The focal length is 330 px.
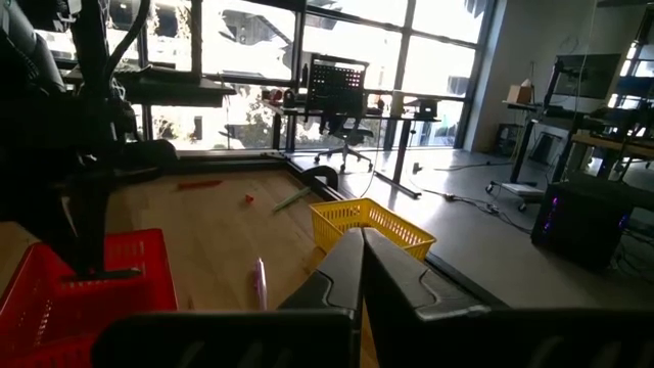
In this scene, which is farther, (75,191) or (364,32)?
(364,32)

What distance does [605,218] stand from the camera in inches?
87.01

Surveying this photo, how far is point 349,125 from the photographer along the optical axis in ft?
12.063

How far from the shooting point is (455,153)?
5119mm

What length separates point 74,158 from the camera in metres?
0.245

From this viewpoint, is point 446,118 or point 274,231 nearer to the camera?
point 274,231

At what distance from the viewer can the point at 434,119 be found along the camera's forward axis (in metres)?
3.101

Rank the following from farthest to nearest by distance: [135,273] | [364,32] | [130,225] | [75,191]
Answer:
[364,32] → [130,225] → [135,273] → [75,191]

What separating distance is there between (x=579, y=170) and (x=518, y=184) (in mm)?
737

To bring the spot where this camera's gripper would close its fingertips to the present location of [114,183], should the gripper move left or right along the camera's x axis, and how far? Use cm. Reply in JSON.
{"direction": "left", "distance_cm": 18.8}

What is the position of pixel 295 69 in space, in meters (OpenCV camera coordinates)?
(-0.397, -1.245, 3.543)

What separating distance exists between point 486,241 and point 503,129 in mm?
3369

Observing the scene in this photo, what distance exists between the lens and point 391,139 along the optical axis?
415.7 cm

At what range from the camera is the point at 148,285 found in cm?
35.4

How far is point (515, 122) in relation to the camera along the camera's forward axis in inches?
204.09

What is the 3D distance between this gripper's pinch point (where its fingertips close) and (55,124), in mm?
249

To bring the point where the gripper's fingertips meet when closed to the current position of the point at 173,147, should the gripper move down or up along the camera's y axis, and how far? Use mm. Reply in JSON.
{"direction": "up", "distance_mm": 56}

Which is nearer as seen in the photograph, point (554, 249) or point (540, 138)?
point (554, 249)

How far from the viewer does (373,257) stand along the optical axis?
0.276ft

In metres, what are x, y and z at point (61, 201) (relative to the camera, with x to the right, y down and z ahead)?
(-0.199, 0.012, 0.240)

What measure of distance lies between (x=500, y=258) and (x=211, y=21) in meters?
3.182

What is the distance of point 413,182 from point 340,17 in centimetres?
198.0

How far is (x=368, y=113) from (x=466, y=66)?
2658 millimetres

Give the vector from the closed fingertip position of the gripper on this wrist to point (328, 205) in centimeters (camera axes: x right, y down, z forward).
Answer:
(-1.7, 1.2, 37.9)

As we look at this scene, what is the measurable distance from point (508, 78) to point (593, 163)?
2.326 metres

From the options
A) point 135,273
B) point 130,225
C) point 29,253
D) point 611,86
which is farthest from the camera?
point 611,86

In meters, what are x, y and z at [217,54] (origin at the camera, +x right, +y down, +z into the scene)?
(-1.123, -1.266, 3.194)
